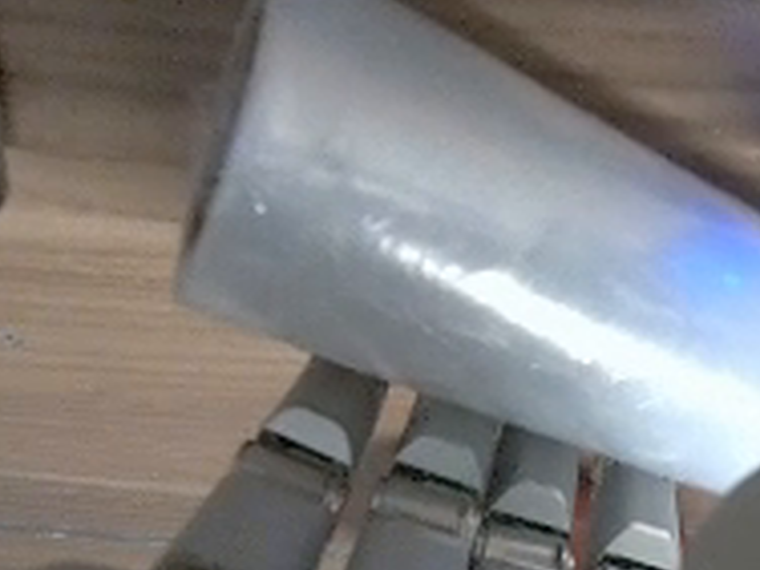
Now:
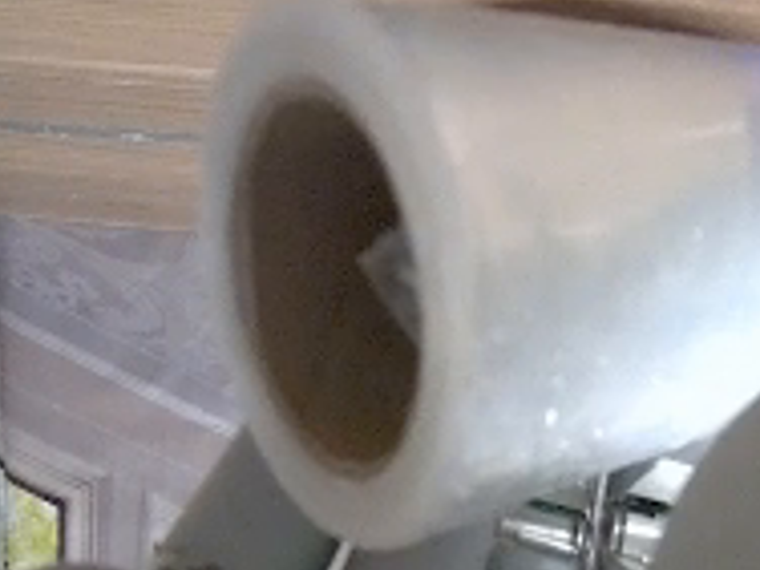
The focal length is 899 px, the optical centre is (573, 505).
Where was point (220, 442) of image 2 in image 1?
out of view
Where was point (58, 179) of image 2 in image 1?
out of view
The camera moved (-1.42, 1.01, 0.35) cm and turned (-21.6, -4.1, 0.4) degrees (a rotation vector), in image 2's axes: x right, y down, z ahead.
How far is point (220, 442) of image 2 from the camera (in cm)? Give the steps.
In image 1: out of view, so can't triangulate
Estimated depth ≈ 70.7 cm
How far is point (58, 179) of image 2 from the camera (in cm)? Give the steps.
In image 1: out of view, so can't triangulate
Estimated depth ≈ 55.0 cm
